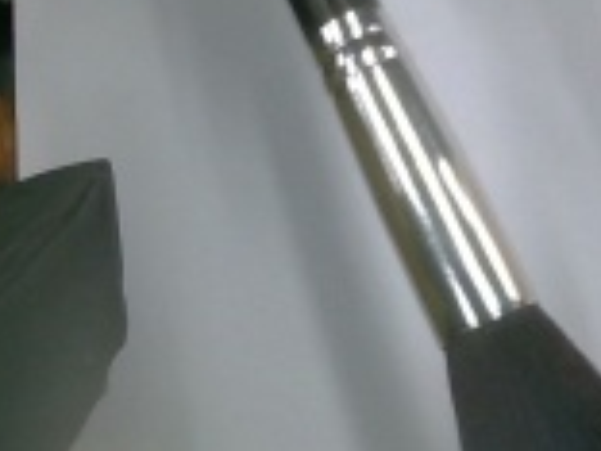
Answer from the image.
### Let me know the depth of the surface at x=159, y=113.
Around 21.3cm.

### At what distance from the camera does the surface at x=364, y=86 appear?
Around 11.0cm.

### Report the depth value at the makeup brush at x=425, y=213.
Around 10.4cm.

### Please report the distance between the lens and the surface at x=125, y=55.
Around 22.0cm.

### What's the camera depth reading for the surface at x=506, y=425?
Around 9.5cm.

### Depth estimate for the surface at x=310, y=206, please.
Around 19.7cm.

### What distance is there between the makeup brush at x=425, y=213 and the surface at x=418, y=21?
Around 11.1cm.

